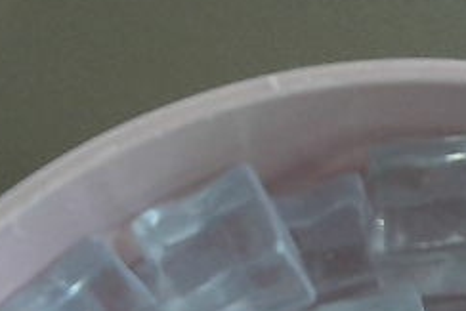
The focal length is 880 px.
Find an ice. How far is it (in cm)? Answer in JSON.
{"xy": [436, 189], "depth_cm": 15.9}
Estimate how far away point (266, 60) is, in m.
0.229
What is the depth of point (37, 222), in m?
0.132
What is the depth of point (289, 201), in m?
0.162
